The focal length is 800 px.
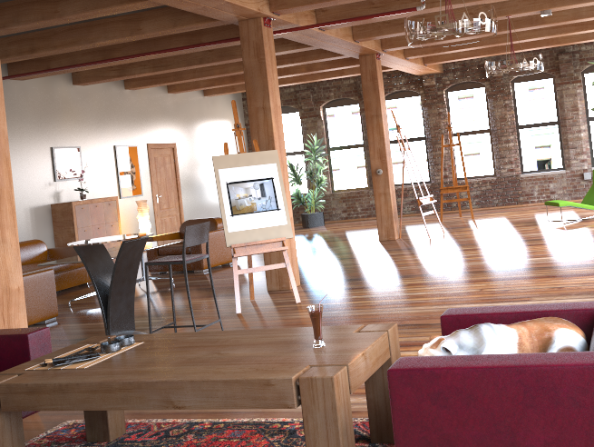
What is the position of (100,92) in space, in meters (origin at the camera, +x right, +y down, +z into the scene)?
(-3.43, -2.30, 14.20)

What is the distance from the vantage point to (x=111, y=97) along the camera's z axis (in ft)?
47.5

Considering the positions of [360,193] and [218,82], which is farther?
[360,193]

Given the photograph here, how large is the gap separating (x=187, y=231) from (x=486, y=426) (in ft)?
13.5

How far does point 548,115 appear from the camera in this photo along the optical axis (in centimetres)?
1679

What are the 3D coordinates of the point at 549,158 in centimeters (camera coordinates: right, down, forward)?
(541, -138, 1687)

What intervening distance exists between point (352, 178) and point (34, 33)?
9.74 meters

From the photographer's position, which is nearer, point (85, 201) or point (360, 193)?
point (85, 201)

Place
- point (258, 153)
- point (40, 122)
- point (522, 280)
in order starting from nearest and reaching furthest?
point (522, 280), point (258, 153), point (40, 122)

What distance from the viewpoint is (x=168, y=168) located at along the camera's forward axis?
16.1 meters

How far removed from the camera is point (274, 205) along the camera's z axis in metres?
8.35

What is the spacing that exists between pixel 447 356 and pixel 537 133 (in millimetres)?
14857

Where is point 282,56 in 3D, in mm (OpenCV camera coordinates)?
(-252, -2842, 13610)

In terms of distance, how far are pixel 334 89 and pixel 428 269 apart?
9.65 m

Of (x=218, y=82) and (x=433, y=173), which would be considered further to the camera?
(x=433, y=173)

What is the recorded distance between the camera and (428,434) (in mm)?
2888

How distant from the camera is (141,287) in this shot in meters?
11.0

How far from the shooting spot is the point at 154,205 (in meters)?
15.5

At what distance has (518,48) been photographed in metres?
14.9

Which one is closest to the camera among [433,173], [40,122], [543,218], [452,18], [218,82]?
[452,18]

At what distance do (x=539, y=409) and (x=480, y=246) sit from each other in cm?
843

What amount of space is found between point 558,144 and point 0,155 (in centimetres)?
1380

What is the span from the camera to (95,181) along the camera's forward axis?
13.9 metres
